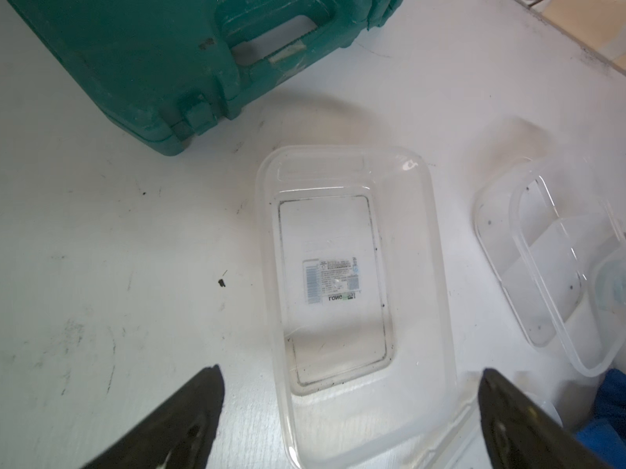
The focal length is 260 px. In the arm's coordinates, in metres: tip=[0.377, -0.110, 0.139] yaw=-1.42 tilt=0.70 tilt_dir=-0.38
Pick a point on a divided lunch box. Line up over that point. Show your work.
Divided lunch box: at (544, 264)
Where the gripper would land: (290, 321)
Offset right in the picture ≈ 0.301 m
Offset up in the picture ≈ 0.041 m
Picture right, in the arm's axes = (cos(yaw), sin(yaw)) = (cos(-1.42), sin(-1.42)) = (0.150, -0.989)
Picture up, in the arm's axes = (-sin(yaw), cos(yaw)) = (0.989, 0.150)
Move = offset right × picture right + offset up × picture up = 0.301 × (0.150, -0.989) + 0.041 × (0.989, 0.150) = (0.086, -0.292) m
Goal = tip + move = (0.377, -0.110) + (0.086, -0.292) = (0.463, -0.402) m
Distance to move = √(0.086² + (-0.292)²) = 0.304 m
Lined up before moving (within 0.02 m)? 0.304 ≥ 0.02, so no
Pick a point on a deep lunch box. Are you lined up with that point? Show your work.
Deep lunch box: at (342, 284)
Where the gripper would land: (290, 321)
Offset right in the picture ≈ 0.043 m
Offset up in the picture ≈ 0.026 m
Picture right, in the arm's axes = (cos(yaw), sin(yaw)) = (cos(-1.42), sin(-1.42)) = (0.150, -0.989)
Picture up, in the arm's axes = (-sin(yaw), cos(yaw)) = (0.989, 0.150)
Move = offset right × picture right + offset up × picture up = 0.043 × (0.150, -0.989) + 0.026 × (0.989, 0.150) = (0.032, -0.039) m
Goal = tip + move = (0.377, -0.110) + (0.032, -0.039) = (0.409, -0.149) m
Distance to move = √(0.032² + (-0.039)²) = 0.050 m
Lined up (within 0.02 m)? 0.050 ≥ 0.02, so no
